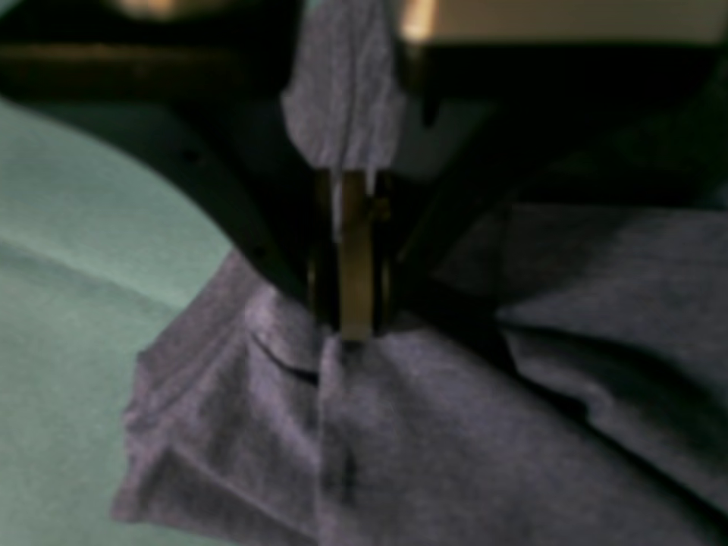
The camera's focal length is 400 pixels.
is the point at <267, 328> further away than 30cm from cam No.
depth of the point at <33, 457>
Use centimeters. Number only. 17.5
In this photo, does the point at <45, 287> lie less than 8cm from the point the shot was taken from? No.
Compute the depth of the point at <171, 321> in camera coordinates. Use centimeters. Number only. 16.7
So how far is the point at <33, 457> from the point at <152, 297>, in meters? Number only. 0.092
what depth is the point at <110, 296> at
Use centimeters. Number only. 17.3
